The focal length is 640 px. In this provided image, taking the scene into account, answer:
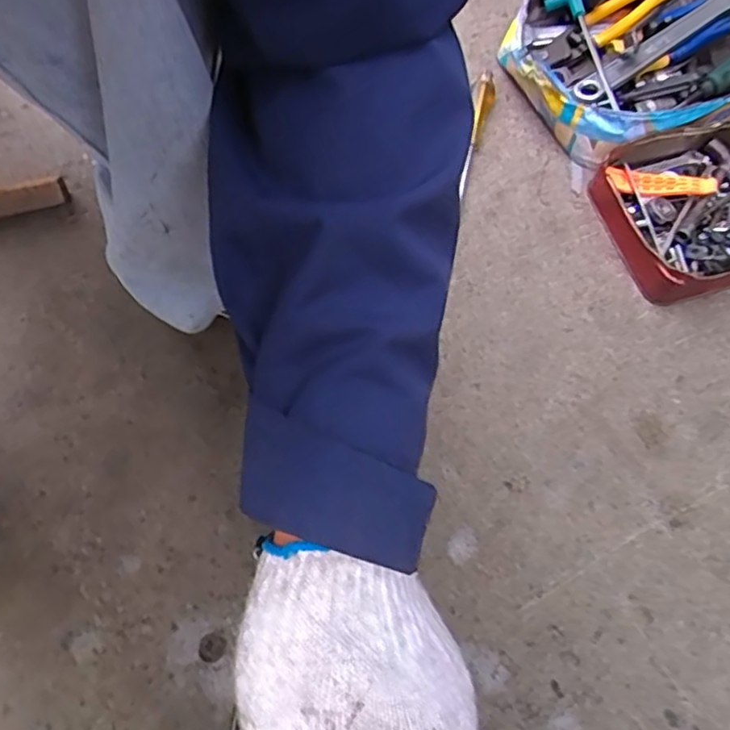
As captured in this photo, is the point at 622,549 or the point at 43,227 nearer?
the point at 622,549

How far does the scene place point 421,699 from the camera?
0.23 metres

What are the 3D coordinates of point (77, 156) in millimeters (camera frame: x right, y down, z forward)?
(-300, -219, 665)

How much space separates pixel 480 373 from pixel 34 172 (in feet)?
1.63

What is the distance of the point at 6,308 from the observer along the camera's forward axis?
59.7 centimetres

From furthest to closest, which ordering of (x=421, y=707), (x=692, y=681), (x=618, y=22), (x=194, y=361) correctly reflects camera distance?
1. (x=618, y=22)
2. (x=194, y=361)
3. (x=692, y=681)
4. (x=421, y=707)

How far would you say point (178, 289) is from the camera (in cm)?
45.0

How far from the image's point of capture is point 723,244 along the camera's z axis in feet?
2.03

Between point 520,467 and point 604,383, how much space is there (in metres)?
0.12

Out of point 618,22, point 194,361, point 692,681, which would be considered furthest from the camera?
point 618,22

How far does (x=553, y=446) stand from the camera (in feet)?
1.83

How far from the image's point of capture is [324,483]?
0.773ft

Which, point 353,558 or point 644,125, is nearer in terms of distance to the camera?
point 353,558

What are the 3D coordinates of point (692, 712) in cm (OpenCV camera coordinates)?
(24.4, 25.9, 47.8)

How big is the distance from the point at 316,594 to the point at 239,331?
0.373ft

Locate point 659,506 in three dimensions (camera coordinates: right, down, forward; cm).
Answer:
(24.8, 11.9, 53.8)

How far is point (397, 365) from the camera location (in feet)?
0.83

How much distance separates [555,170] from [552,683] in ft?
1.61

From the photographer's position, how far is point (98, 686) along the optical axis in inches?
19.09

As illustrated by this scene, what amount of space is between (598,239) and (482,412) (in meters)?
0.23

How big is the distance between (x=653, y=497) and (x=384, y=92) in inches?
17.02

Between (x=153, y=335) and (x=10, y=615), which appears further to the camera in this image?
(x=153, y=335)

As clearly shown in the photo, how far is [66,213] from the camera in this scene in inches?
25.08
